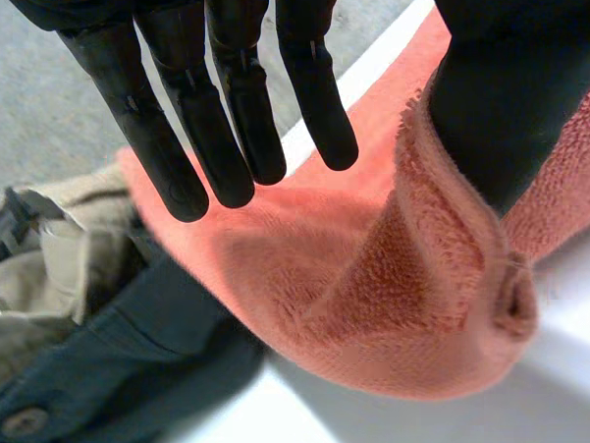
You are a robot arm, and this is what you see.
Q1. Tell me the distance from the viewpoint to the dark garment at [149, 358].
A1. 7.7 inches

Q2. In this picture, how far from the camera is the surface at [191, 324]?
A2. 7.9 inches

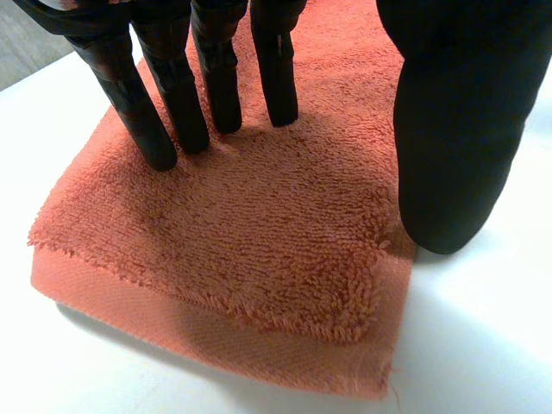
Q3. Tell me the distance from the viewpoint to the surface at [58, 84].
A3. 17.9 inches

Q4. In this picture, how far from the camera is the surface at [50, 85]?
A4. 18.3 inches

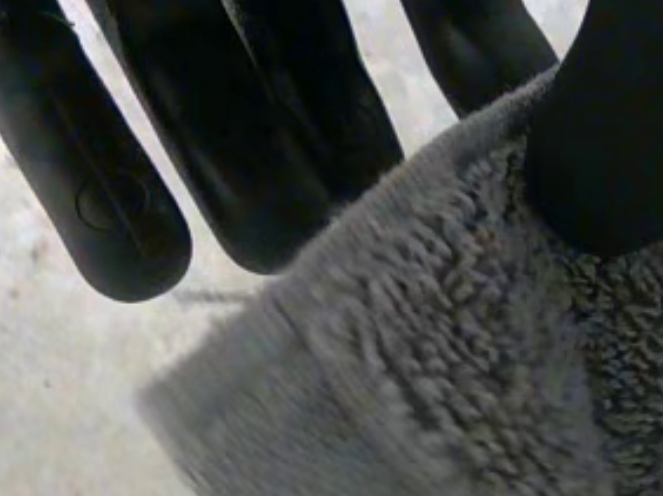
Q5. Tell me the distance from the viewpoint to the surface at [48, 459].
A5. 27.7 inches

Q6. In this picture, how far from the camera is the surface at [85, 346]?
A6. 29.1 inches

